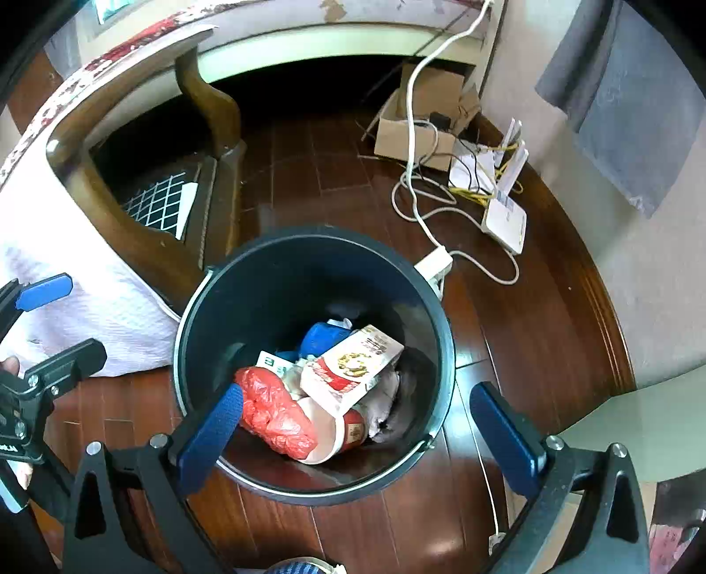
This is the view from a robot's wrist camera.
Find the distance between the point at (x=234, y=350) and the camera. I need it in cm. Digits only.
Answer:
29.1
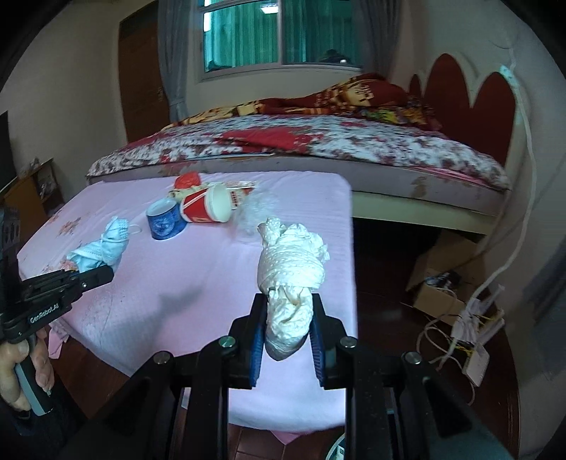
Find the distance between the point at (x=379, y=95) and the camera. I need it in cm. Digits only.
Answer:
100.8
